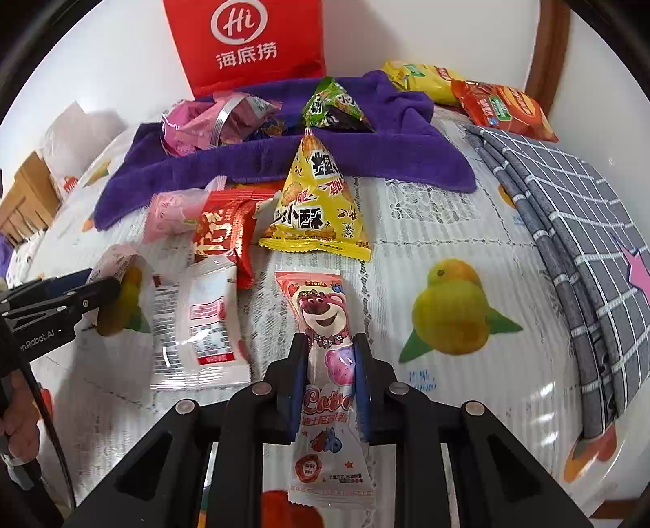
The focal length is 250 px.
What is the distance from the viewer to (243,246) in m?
0.15

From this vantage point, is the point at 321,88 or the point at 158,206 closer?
the point at 158,206

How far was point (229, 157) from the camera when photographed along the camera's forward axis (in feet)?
0.62

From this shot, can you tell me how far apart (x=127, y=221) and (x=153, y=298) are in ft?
0.44

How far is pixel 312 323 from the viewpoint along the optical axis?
112 mm

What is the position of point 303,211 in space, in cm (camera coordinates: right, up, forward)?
(-1.3, 3.1, 14.7)

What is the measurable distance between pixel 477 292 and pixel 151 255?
0.810 ft

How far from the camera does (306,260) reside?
161 millimetres

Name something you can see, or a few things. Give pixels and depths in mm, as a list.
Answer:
- Lotso bear candy pack (329, 366): 101 mm
- purple towel (366, 162): 193 mm

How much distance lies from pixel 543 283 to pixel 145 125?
0.47 metres

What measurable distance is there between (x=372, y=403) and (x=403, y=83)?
398 millimetres

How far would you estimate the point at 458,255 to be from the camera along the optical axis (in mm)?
157

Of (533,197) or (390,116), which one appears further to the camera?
(390,116)

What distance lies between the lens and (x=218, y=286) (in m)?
0.14

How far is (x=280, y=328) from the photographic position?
135 mm

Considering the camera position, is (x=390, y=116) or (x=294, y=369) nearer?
(x=294, y=369)

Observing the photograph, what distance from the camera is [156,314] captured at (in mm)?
131

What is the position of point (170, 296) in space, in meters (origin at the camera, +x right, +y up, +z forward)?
(-0.097, -0.019, 0.135)
